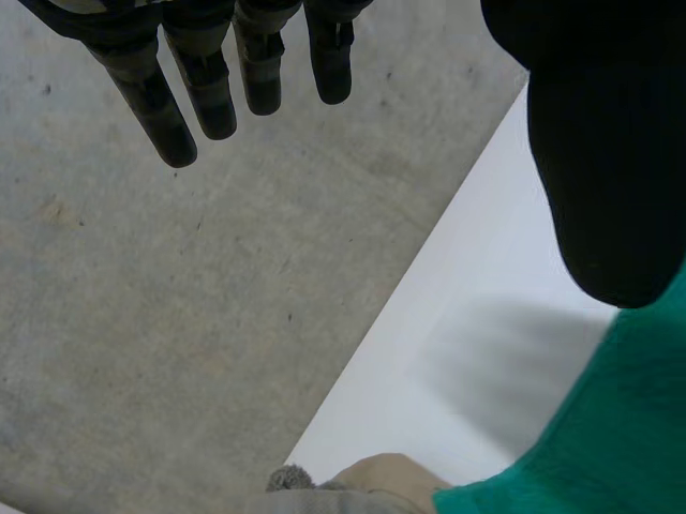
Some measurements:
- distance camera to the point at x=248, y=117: 53.2 centimeters.
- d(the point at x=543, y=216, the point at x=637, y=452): 20.5 centimeters.
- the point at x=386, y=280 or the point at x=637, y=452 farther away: The point at x=386, y=280.
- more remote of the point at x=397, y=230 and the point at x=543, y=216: The point at x=397, y=230.
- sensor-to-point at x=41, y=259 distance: 49.4 centimeters.
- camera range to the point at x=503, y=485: 21.6 centimeters.
